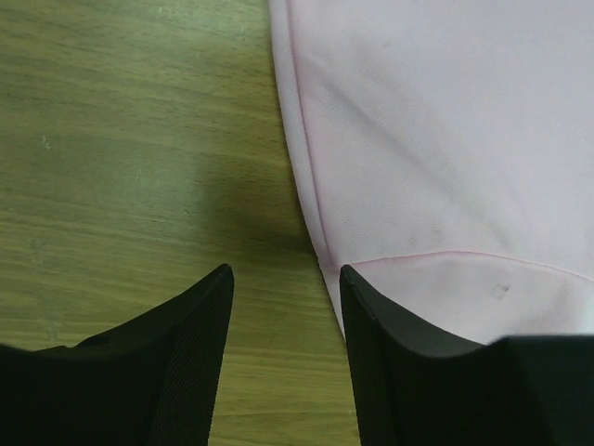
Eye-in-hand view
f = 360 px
[request] Which is nearer to us in this shot, the spot at (246, 204) or the spot at (148, 46)?
[reply] The spot at (148, 46)
[request] Need to know the nearer one: the spot at (332, 324) or the spot at (500, 123).
[reply] The spot at (500, 123)
[request] If I'm looking through this camera, how far away is the spot at (266, 17)?
[reply] Roughly 12.8 cm
[request] Please report the distance between the lens and the spot at (515, 137).
[reply] Roughly 15.1 cm
